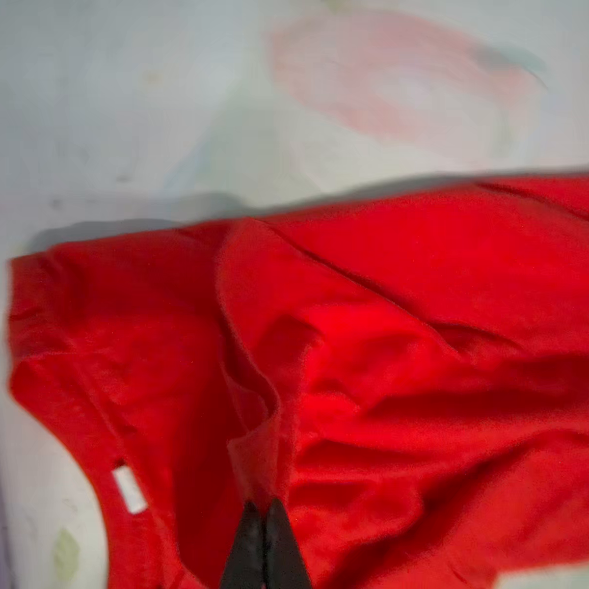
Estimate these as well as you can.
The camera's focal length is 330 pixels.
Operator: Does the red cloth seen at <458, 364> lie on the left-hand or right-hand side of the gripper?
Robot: Right!
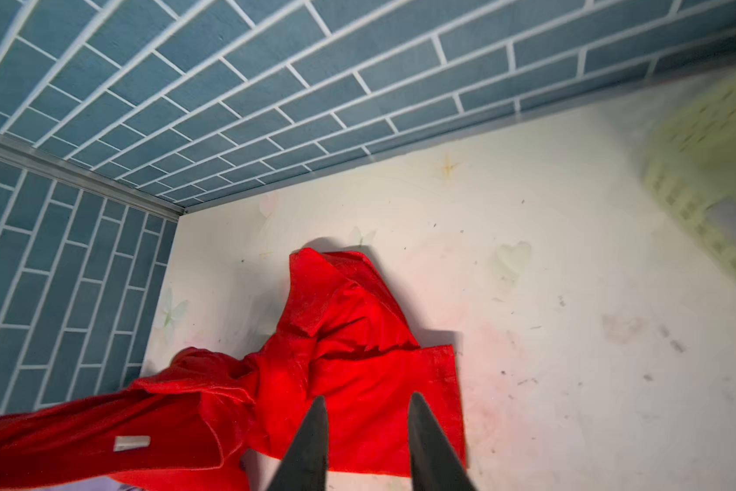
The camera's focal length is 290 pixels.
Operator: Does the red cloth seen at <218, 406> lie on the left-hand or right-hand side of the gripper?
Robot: Left!
